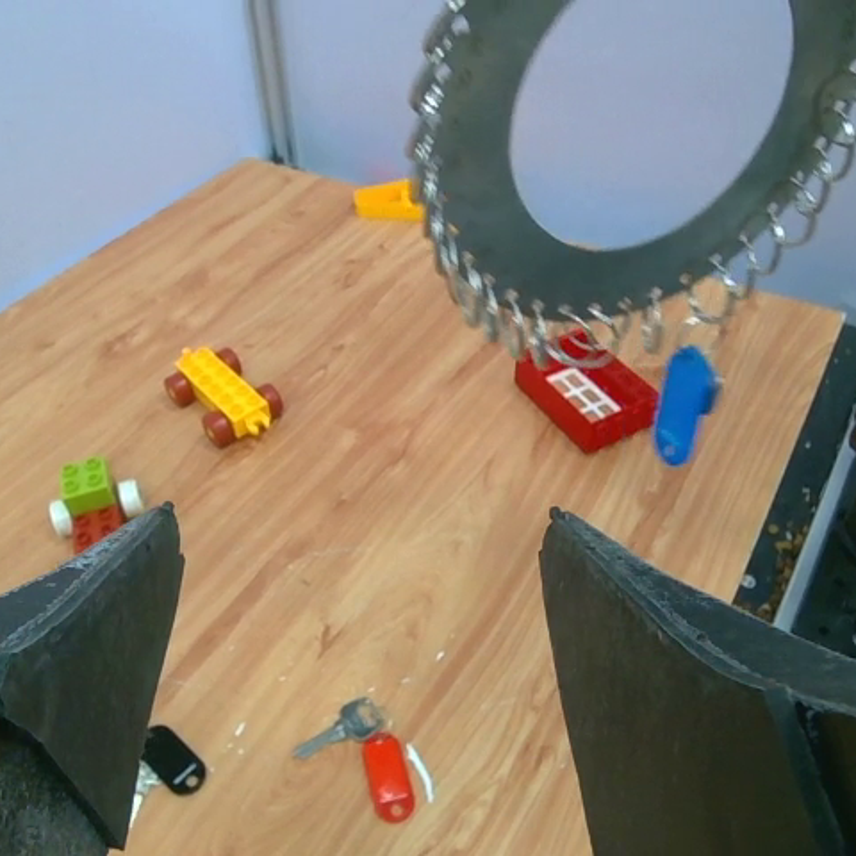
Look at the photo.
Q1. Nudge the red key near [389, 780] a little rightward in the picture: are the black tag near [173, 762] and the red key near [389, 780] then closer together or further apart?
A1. further apart

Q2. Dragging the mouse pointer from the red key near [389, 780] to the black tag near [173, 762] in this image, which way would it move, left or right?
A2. left

